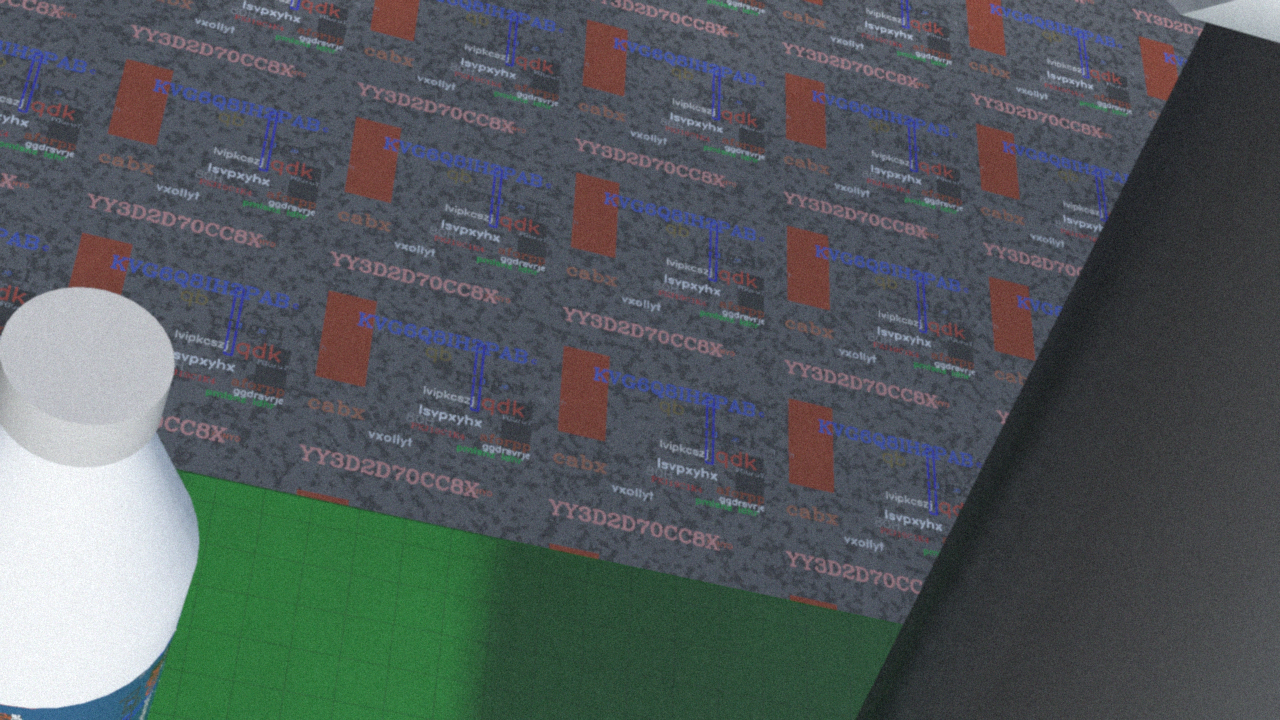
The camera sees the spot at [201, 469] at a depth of 1.52 meters.
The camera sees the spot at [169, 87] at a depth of 1.71 meters.
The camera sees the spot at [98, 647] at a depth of 0.43 meters.
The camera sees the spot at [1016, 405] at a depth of 0.33 meters.
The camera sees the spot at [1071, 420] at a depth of 0.30 meters.
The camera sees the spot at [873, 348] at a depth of 1.78 meters.
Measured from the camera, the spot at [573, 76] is 1.86 meters away.
